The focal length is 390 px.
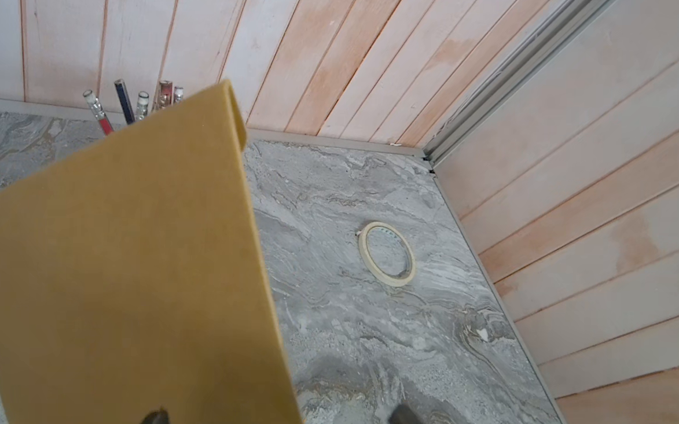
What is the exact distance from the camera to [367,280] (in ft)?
1.74

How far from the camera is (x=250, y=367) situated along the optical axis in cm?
9.4

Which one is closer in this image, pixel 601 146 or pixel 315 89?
pixel 315 89

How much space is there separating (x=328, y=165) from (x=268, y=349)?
52.3cm

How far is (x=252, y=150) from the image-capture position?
53.3cm

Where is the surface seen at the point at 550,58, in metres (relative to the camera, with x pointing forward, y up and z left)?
(0.666, 0.226, -0.322)

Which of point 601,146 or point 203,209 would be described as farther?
point 601,146

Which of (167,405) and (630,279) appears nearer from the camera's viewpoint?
(167,405)

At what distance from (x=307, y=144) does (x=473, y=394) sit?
0.39 meters

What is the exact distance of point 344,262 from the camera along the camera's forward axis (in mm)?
521

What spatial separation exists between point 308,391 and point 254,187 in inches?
9.40

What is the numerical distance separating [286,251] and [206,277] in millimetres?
387

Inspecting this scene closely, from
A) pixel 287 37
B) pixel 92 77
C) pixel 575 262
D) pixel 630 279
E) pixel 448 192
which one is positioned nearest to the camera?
pixel 92 77

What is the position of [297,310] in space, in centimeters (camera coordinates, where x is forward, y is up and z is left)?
(44.4, -10.6, 5.2)

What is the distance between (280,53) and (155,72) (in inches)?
6.38

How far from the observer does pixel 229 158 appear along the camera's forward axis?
90mm

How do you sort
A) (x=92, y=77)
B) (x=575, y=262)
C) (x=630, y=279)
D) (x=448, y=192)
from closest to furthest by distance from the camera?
(x=92, y=77)
(x=630, y=279)
(x=575, y=262)
(x=448, y=192)

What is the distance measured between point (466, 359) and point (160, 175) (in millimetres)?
541

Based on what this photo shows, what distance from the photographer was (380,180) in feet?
2.16

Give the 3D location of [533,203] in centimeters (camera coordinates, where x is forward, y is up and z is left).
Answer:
(69.9, 1.3, -30.9)

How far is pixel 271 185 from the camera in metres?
0.52

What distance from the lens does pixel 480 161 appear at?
0.76 metres

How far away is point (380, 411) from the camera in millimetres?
440
